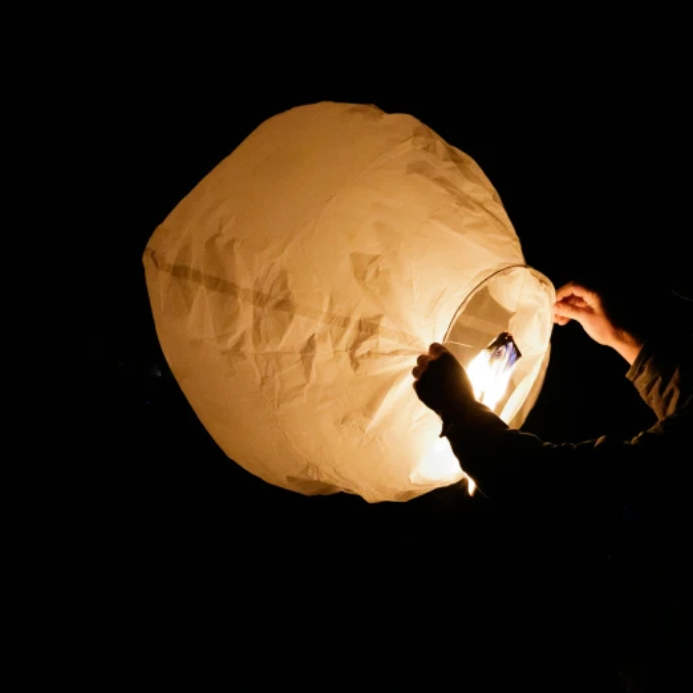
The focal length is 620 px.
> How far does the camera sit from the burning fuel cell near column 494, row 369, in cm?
126.1 cm
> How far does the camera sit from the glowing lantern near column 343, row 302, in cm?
111.0 cm
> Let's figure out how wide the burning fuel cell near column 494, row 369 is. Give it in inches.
3.3 in
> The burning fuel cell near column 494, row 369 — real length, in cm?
15.3 cm
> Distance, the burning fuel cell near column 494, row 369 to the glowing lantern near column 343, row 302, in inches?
13.8 in
